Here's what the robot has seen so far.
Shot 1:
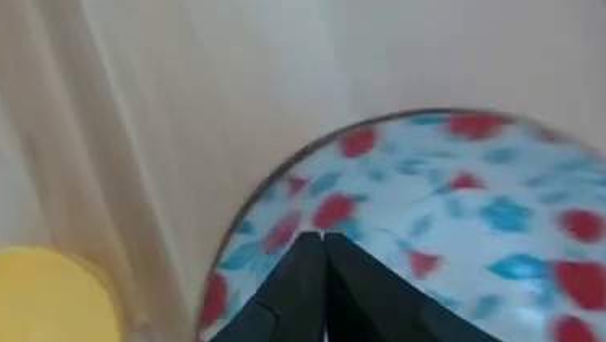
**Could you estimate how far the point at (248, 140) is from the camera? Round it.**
20 centimeters.

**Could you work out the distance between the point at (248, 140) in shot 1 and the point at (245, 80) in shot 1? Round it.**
2 centimeters.

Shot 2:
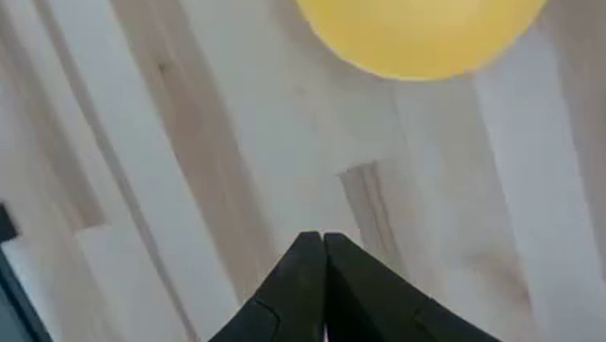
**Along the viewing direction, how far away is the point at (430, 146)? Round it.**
31 centimeters.

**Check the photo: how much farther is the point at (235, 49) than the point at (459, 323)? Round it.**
23 centimeters.

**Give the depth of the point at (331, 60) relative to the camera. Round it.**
30 centimeters.

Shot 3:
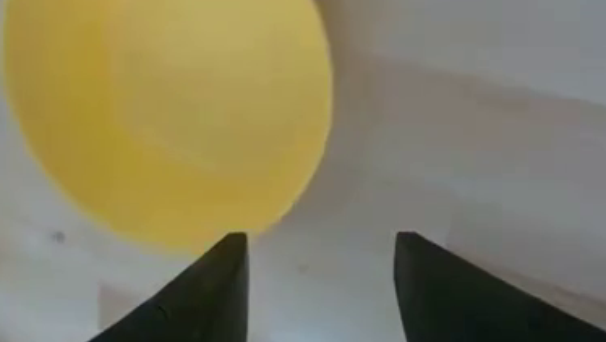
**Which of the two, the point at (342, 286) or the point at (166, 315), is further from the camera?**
The point at (342, 286).

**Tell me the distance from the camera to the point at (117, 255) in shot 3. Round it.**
26 centimeters.

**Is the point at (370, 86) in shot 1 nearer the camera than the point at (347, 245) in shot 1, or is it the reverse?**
The point at (347, 245) in shot 1.

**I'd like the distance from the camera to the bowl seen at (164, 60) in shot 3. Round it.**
21 centimeters.

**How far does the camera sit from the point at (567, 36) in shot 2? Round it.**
29 centimeters.

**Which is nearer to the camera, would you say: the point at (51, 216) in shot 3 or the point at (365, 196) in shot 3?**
The point at (365, 196) in shot 3.

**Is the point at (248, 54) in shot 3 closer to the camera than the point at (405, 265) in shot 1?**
No.

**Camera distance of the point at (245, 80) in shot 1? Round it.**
20 centimeters.

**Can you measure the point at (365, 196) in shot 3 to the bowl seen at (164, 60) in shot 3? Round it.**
10 centimeters.

